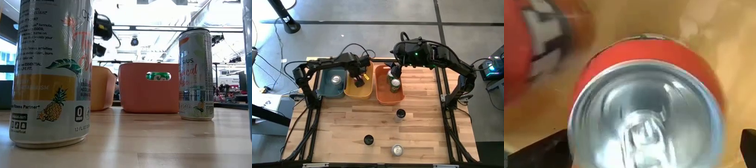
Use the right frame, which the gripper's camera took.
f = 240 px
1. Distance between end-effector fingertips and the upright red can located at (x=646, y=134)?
2.9 centimetres
